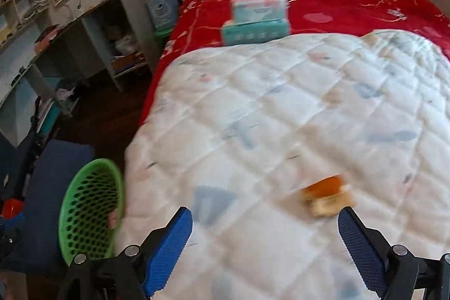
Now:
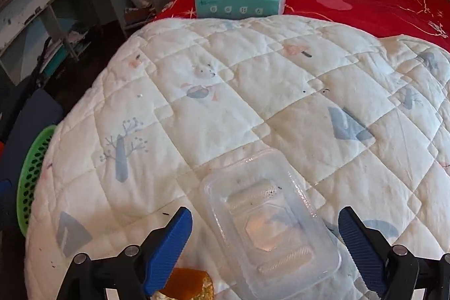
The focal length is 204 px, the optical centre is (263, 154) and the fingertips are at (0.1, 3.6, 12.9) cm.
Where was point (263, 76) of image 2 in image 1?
[309, 75]
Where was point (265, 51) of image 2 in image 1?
[300, 60]
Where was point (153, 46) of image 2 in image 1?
[212, 67]
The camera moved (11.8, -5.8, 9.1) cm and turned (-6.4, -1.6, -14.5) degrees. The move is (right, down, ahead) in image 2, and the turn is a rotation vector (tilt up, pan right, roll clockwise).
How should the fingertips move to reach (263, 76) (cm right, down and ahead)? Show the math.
In image 1: (309, 75)
Lens distortion: too large to triangulate
Depth by eye: about 20.4 cm
Right of the camera: about 0.0 cm
Down from the camera: about -8.2 cm
From the fingertips = (right, down, depth) - fingertips = (0.0, -8.2, 20.4) - (0.1, 3.6, 12.9) = (-0.1, -11.8, 7.5) cm
If I closed now, would that point be between the fingertips? no
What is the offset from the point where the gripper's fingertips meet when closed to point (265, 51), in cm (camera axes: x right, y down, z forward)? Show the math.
In image 1: (300, 60)
Lens distortion: too large to triangulate
Depth by eye: about 22.4 cm
Right of the camera: about 0.3 cm
Down from the camera: about -12.4 cm
From the fingertips = (right, down, depth) - fingertips = (0.3, -12.4, 22.4) - (0.1, 3.6, 12.9) = (0.2, -16.0, 9.5) cm
If I closed now, would that point be between the fingertips? no
